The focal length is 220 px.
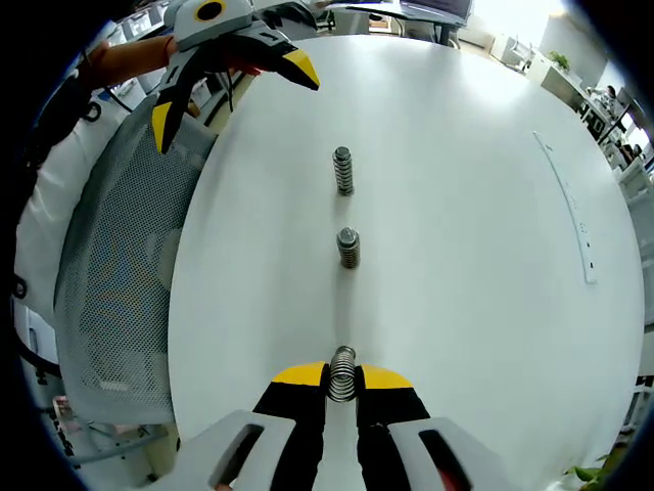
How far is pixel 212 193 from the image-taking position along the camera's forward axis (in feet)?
0.76

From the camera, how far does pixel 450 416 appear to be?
0.482ft

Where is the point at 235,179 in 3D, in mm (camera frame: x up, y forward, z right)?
(103, 234, -126)

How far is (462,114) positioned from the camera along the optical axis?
0.24 meters

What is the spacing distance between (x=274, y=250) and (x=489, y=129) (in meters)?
0.36

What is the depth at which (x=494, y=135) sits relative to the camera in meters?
0.23

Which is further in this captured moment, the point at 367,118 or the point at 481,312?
the point at 367,118

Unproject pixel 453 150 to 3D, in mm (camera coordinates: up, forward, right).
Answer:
(141, 220, 147)

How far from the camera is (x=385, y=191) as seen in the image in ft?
0.69

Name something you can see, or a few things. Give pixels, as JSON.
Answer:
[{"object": "grey mesh chair", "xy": [124, 267]}, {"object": "white power strip", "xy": [575, 215]}]

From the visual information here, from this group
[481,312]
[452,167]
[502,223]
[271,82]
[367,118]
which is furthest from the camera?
[271,82]

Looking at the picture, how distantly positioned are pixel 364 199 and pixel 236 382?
0.730ft

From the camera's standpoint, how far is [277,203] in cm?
21.8

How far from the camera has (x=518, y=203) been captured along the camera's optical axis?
195mm

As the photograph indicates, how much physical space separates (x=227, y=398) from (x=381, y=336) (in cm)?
16.8

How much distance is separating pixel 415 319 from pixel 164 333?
299 millimetres

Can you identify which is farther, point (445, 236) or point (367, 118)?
point (367, 118)

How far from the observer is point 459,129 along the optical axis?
0.23 metres
